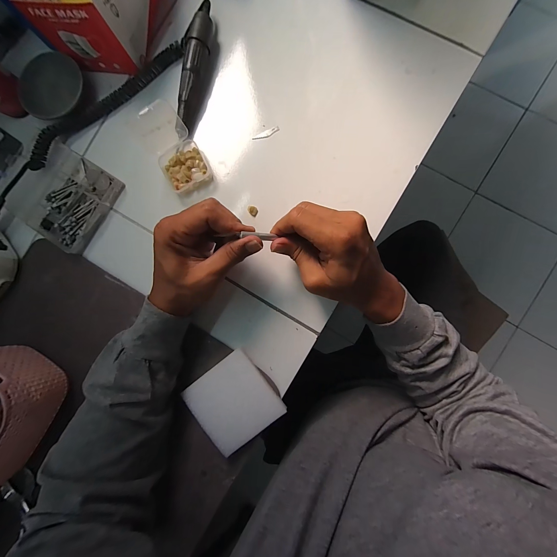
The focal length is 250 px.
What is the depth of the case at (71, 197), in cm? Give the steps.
Opposite edges: (25, 172), (102, 222)
Physical size ≈ 12.4 cm
Apparent size = √((102 - 25)² + (222 - 172)²) = 92 px
Depth = focal length × physical size / apparent size = 250 × 12.4 / 92 = 33.7 cm
